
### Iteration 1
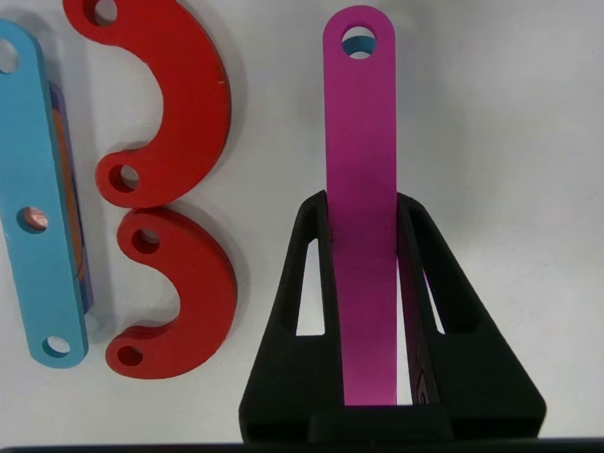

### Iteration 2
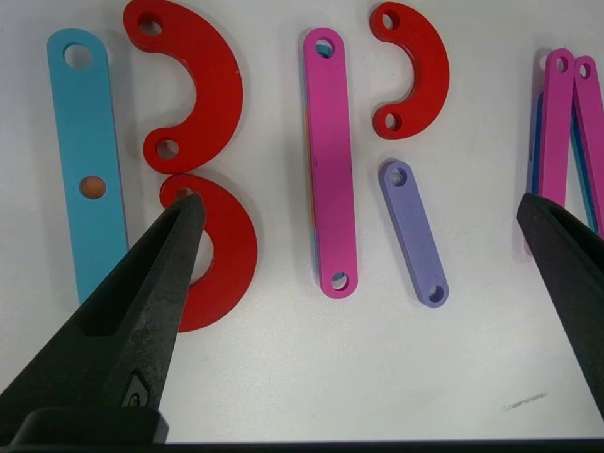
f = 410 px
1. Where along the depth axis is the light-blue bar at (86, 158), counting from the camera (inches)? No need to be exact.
7
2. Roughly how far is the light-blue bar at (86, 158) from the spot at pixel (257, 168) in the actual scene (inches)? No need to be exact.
3
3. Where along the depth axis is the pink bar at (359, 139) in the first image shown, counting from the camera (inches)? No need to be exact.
4
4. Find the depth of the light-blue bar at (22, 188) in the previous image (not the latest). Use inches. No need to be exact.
5
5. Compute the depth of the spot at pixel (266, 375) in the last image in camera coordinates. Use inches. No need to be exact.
8
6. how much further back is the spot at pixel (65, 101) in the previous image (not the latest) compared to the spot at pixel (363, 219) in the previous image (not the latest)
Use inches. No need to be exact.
1
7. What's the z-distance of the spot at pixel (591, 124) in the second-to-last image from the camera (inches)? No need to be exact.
5
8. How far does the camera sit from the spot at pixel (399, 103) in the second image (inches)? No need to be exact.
8
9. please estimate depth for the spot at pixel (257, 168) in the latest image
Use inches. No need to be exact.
8
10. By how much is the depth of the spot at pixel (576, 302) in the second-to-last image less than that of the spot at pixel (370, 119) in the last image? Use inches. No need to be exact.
2
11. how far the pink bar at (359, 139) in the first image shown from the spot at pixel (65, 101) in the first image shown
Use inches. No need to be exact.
4
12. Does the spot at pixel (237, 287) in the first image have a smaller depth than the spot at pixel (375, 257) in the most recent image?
yes
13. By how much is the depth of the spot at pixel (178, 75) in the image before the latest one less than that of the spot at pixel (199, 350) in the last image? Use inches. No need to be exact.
3
